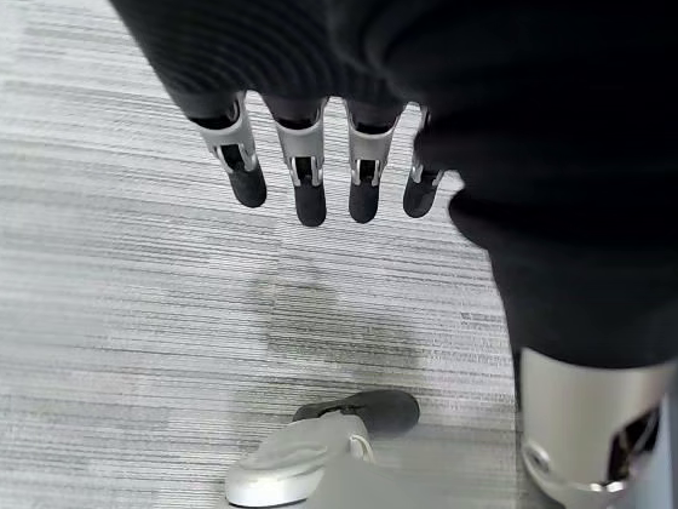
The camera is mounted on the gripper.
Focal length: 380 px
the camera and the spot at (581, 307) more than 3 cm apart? yes
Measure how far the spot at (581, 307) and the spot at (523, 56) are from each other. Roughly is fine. approximately 4 cm
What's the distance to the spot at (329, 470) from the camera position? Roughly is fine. approximately 26 cm
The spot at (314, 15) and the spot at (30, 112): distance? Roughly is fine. approximately 73 cm
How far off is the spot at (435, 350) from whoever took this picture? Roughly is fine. approximately 55 cm
